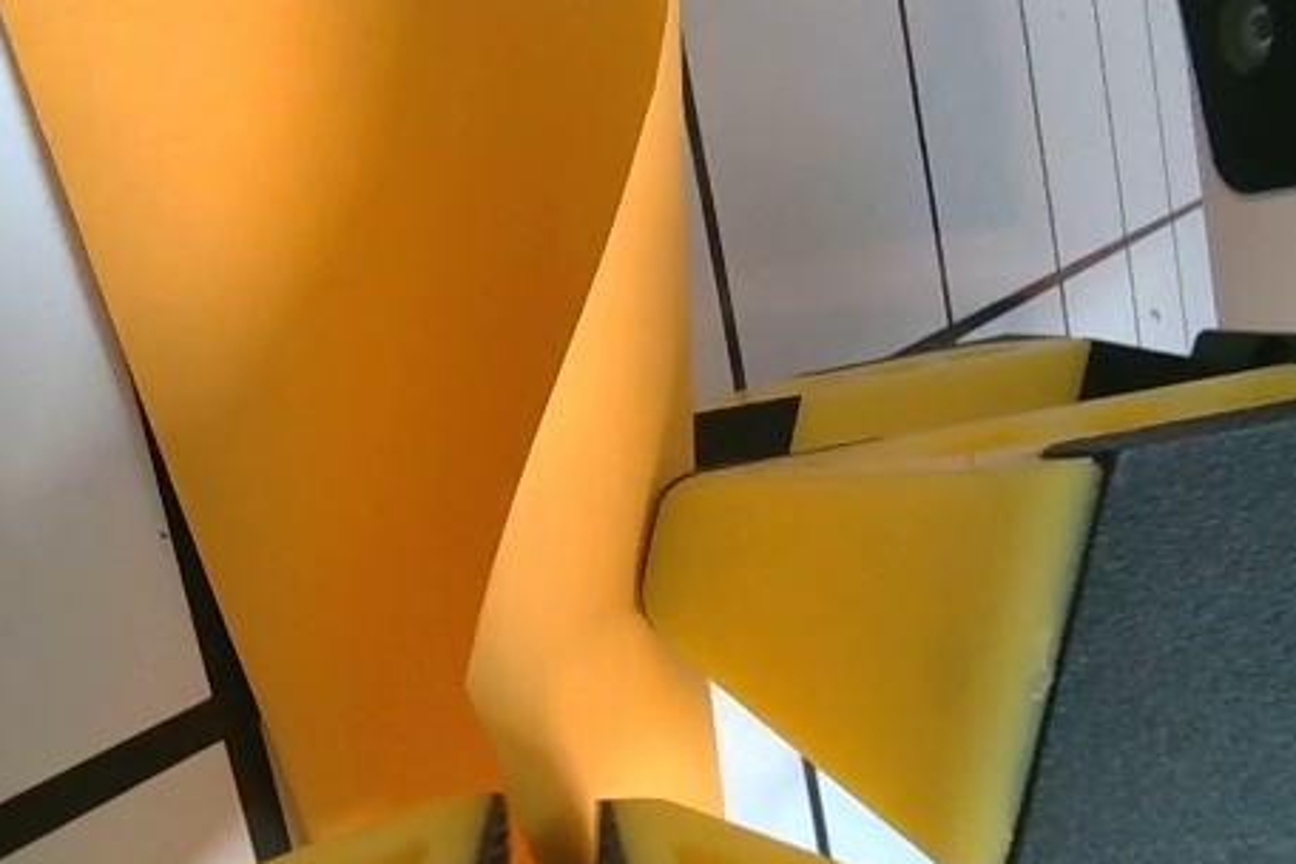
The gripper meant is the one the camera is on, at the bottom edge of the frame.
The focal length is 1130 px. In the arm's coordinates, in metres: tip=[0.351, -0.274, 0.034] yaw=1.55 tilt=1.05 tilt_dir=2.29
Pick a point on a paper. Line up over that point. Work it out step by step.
Paper: at (345, 262)
Where the gripper would land: (358, 817)
Error right in the image ≈ -0.005 m
Error up in the image ≈ 0.055 m
Image right, in the arm's axes = (cos(yaw), sin(yaw)) = (cos(1.55), sin(1.55)) = (0.021, 1.000)
Image up, in the arm's axes = (-sin(yaw), cos(yaw)) = (-1.000, 0.021)
Move = error right × image right + error up × image up = -0.005 × (0.021, 1.000) + 0.055 × (-1.000, 0.021) = (-0.055, -0.004) m
New position = tip + move = (0.351, -0.274) + (-0.055, -0.004) = (0.296, -0.278) m
Distance to move = √((-0.055)² + (-0.004)²) = 0.055 m
Lined up already (within 0.02 m)? 0.055 ≥ 0.02, so no
